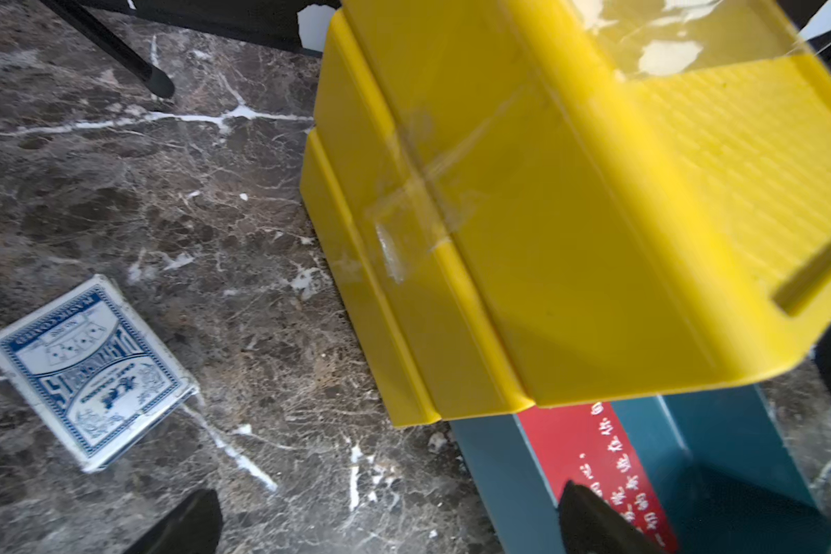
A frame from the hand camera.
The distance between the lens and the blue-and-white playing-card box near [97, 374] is 20.4 centimetres.
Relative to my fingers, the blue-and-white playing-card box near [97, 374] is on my left.
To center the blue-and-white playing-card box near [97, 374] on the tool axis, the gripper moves 16.8 centimetres left and 3.9 centimetres down.
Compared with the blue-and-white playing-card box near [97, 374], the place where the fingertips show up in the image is lower.
